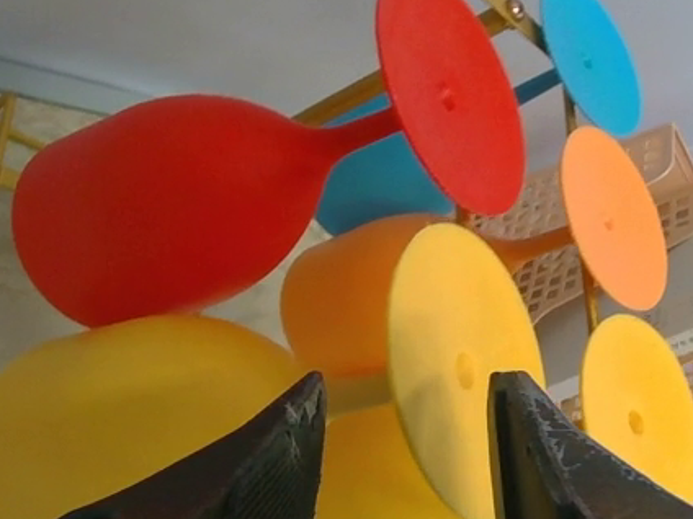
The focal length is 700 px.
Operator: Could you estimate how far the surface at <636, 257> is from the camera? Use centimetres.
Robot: As far as I can tell, the surface at <636, 257> is 26.1 centimetres from the camera.
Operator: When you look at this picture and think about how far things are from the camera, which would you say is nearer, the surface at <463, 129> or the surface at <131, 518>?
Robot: Between the surface at <463, 129> and the surface at <131, 518>, the lens is nearest to the surface at <131, 518>.
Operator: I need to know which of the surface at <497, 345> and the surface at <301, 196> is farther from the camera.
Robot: Checking the surface at <497, 345> against the surface at <301, 196>, the farther from the camera turns out to be the surface at <301, 196>.
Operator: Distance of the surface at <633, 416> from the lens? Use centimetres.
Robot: The range from the camera to the surface at <633, 416> is 23.2 centimetres.
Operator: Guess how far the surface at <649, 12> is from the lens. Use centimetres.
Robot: The distance from the camera to the surface at <649, 12> is 54.3 centimetres.
